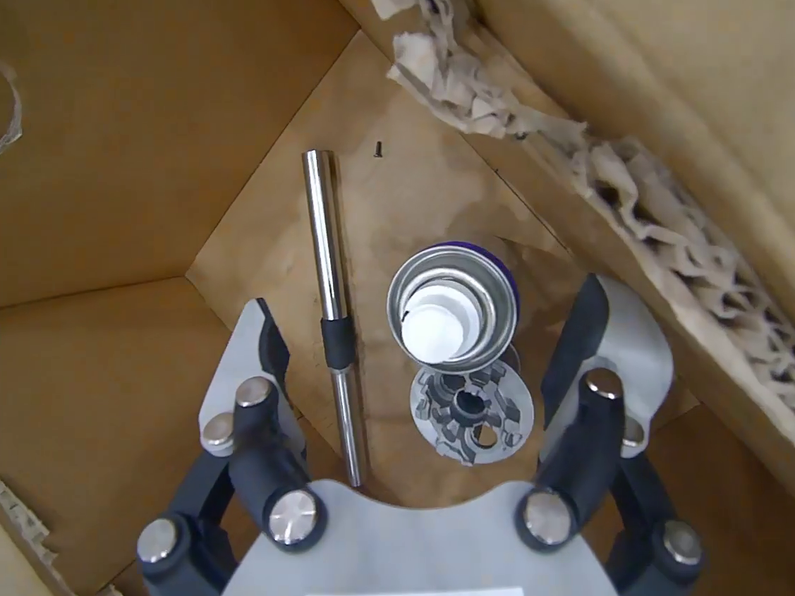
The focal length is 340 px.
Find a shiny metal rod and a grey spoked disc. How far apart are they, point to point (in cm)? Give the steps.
Shiny metal rod: at (338, 338), depth ≈ 21.2 cm
Grey spoked disc: at (477, 417), depth ≈ 15.2 cm
Difference across the image ≈ 8.2 cm
Depth difference = 21.2 - 15.2 = 6.0 cm
Total distance = √(difference across the image² + depth difference²) = √(8.2² + 6.0²) = 10.2 cm
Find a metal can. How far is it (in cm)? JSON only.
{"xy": [451, 296], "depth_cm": 9.5}
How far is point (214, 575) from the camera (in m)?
0.06
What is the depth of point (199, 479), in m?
0.07
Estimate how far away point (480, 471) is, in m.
0.22
